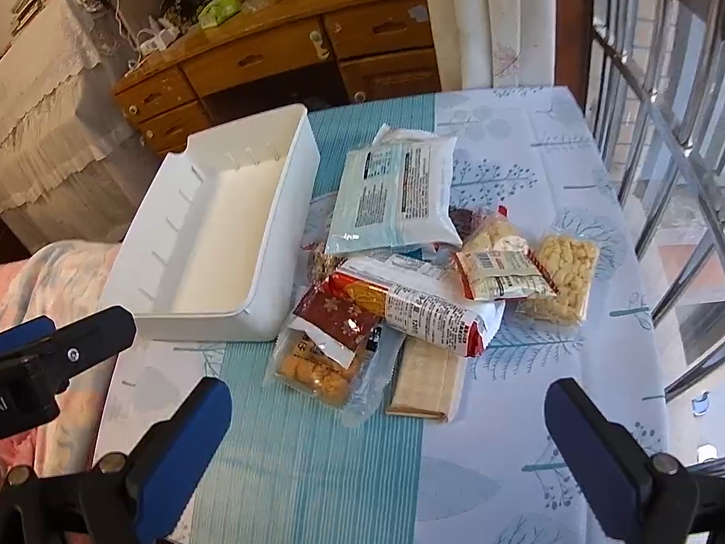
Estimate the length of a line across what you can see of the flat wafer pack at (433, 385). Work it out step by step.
Physical span ≈ 5.9 cm
Edge pixels: (396, 374), (460, 393)
Span in the image = sqrt((460 - 396)^2 + (393 - 374)^2) = 67 px
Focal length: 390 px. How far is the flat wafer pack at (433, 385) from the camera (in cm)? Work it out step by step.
Depth = focal length * physical span / span in the image = 390 * 5.9 / 67 = 34.3 cm
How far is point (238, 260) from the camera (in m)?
0.48
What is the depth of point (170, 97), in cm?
106.1
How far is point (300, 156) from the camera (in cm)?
47.4
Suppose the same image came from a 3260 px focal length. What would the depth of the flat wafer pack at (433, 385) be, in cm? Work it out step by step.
Depth = focal length * physical span / span in the image = 3260 * 5.9 / 67 = 287.1 cm
